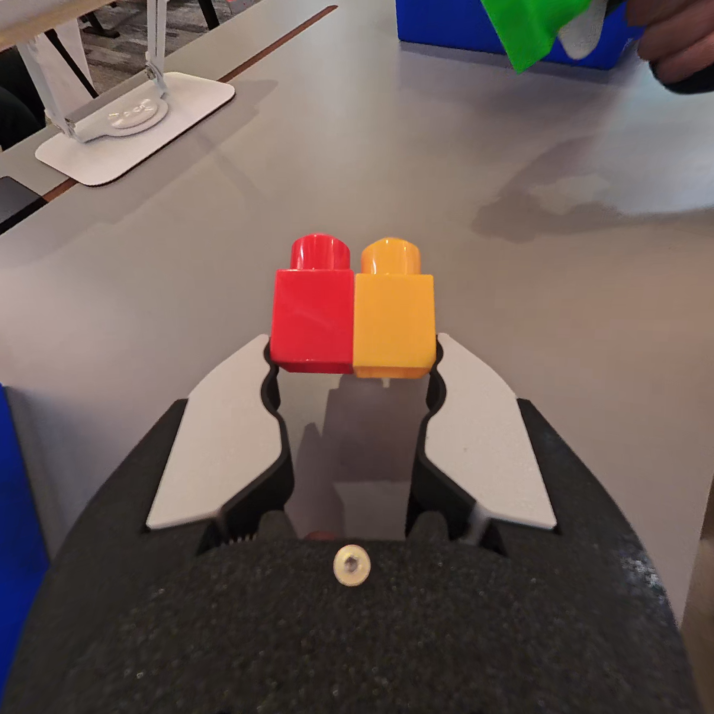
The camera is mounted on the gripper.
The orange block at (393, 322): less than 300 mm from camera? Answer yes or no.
yes

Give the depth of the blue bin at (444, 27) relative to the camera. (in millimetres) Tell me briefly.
The blue bin at (444, 27) is at a depth of 366 mm.

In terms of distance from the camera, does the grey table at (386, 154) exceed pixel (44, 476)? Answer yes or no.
yes

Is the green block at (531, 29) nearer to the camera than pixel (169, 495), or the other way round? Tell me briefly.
For pixel (169, 495) versus the green block at (531, 29), closer to the camera is pixel (169, 495).

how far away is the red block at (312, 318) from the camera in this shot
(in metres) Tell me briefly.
The camera is separated from the red block at (312, 318) by 0.115 m.

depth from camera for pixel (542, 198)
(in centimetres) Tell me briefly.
From the viewpoint of this photo, pixel (542, 198) is 24.2 cm away.

